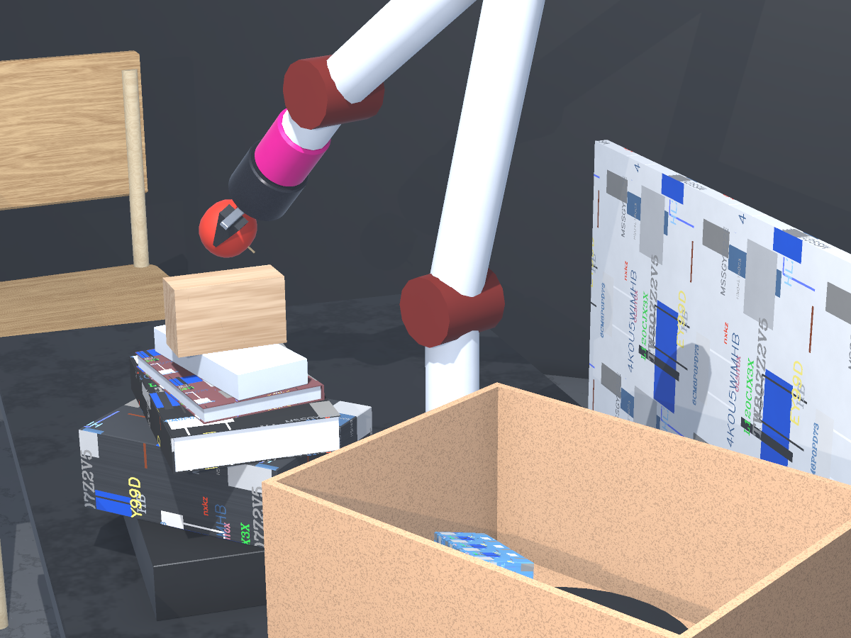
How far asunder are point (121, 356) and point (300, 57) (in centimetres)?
176.0

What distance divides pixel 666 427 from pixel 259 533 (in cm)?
95.1

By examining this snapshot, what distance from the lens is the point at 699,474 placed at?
4.615 feet

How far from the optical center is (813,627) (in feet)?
4.03

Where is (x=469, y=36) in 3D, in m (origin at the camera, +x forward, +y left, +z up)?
(3.623, -0.095, 0.617)

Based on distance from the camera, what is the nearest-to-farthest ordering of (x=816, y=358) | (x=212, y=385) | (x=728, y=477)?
1. (x=728, y=477)
2. (x=212, y=385)
3. (x=816, y=358)

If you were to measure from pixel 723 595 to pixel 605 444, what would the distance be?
16.5 cm

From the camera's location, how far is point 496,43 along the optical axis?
1.53 meters

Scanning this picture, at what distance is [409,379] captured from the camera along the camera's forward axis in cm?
204.5

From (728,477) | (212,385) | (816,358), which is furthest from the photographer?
(816,358)

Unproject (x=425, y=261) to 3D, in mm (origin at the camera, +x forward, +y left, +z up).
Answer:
(3819, -1, 131)

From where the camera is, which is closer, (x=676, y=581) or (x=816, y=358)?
(x=676, y=581)

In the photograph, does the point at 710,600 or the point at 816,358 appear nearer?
the point at 710,600

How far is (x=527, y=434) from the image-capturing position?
1527 millimetres

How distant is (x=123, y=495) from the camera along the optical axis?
1.54 metres

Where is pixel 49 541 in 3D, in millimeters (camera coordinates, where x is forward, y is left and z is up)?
(1619, 367, -218)

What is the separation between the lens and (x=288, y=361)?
1491 mm

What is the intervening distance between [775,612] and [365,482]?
392 mm

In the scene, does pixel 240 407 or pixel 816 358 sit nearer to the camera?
pixel 240 407

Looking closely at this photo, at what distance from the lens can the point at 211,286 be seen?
149.7 cm

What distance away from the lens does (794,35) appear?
3.39 metres

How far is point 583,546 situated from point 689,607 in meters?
0.12

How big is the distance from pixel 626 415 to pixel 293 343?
0.54m
